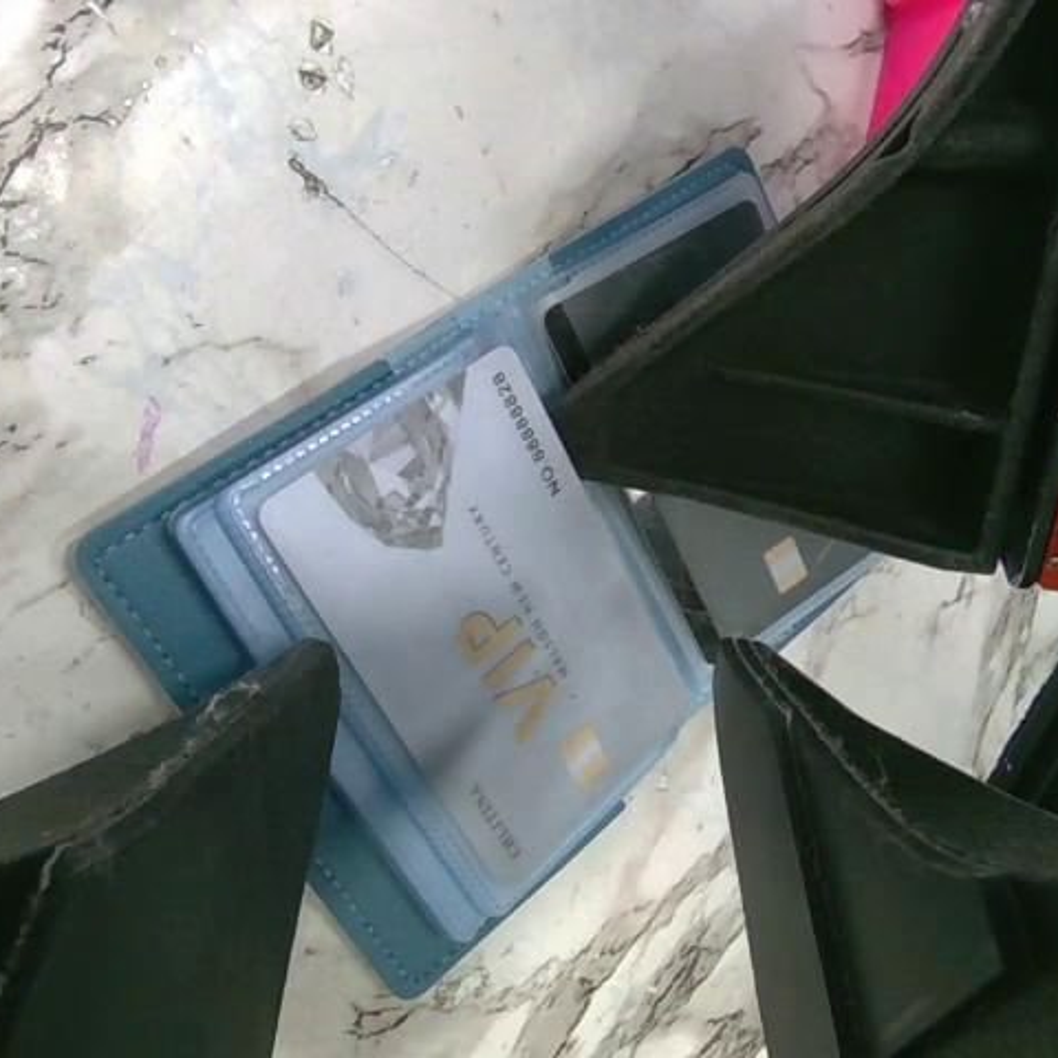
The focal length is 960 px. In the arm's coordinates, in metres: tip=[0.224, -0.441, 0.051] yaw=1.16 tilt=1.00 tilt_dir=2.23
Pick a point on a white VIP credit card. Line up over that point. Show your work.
White VIP credit card: at (439, 534)
Going straight down, the gripper lands at: (457, 644)
Error right in the image ≈ -0.003 m
Error up in the image ≈ 0.019 m
Image right, in the arm's axes = (cos(yaw), sin(yaw)) = (cos(1.16), sin(1.16)) = (0.399, 0.917)
Image up, in the arm's axes = (-sin(yaw), cos(yaw)) = (-0.917, 0.399)
Move = error right × image right + error up × image up = -0.003 × (0.399, 0.917) + 0.019 × (-0.917, 0.399) = (-0.019, 0.005) m
Goal = tip + move = (0.224, -0.441) + (-0.019, 0.005) = (0.205, -0.436) m
Distance to move = √((-0.019)² + 0.005²) = 0.01965 m
Already lined up (within 0.02 m)? 0.01965 < 0.02, so yes
